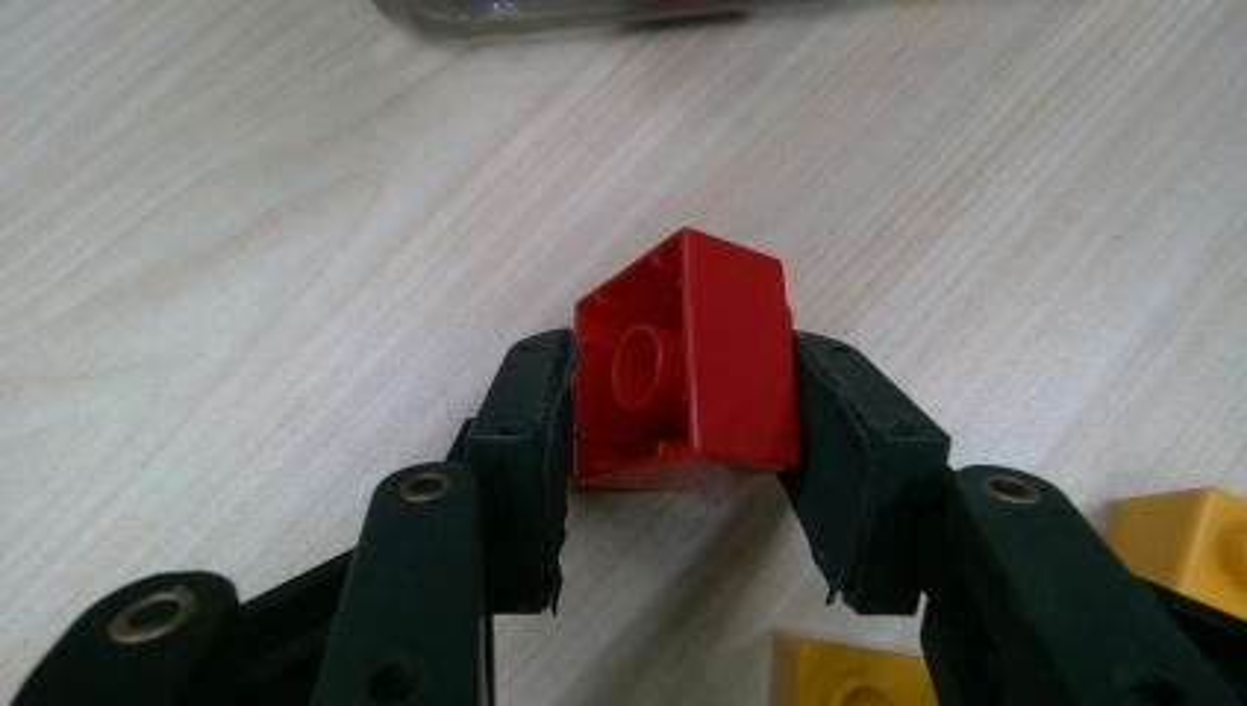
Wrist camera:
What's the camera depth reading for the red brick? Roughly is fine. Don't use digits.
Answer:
eight centimetres
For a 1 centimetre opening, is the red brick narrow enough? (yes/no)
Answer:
no
